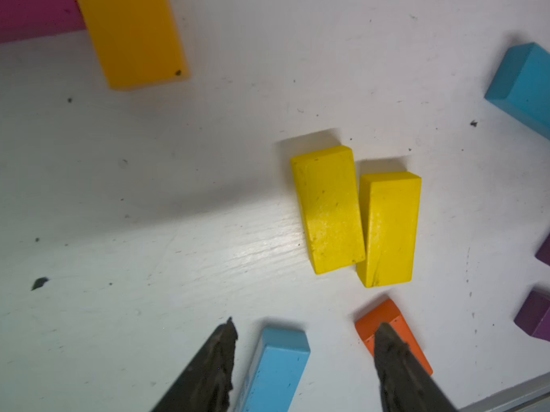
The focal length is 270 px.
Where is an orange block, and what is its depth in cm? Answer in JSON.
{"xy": [386, 314], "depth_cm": 17.2}
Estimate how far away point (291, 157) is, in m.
0.142
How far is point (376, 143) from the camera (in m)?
0.150
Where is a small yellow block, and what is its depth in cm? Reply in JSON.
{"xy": [388, 190], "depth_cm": 14.3}
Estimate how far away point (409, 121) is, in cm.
15.0
